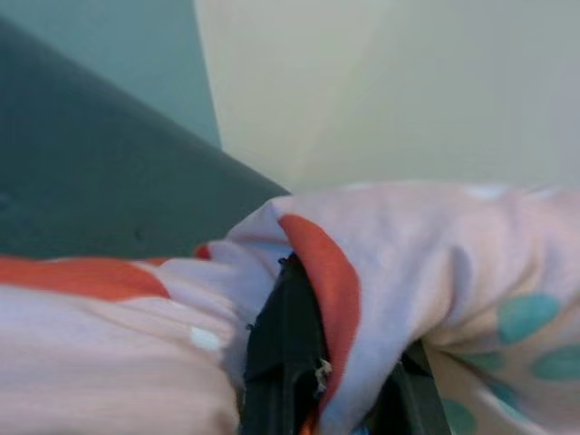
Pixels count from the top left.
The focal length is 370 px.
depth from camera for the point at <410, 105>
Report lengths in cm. 89.7 cm
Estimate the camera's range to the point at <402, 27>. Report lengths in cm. 87.9 cm
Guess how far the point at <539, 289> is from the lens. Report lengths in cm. 8.2 cm
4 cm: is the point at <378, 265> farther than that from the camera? yes
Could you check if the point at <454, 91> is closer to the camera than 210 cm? yes
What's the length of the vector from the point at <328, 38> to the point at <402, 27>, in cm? 17.7 cm
